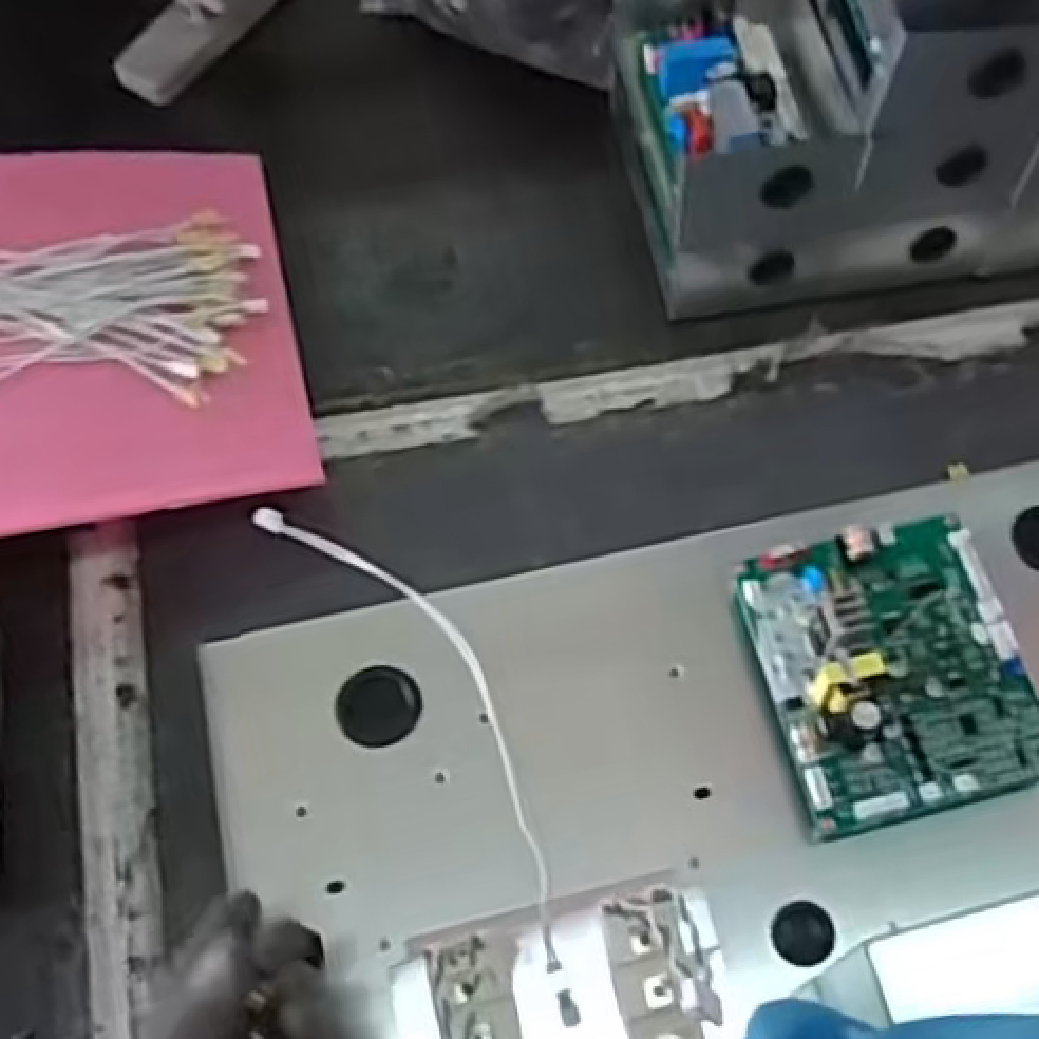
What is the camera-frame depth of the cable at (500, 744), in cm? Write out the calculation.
Edge pixels: (253, 509), (559, 972)
Actual size across the line of sight ≈ 28.3 cm
Apparent size = √((559 - 253)² + (972 - 509)²) = 555 px
Focal length ≈ 1190 px
Depth = focal length · actual size / apparent size = 1190 · 28.3 / 555 = 60.7 cm
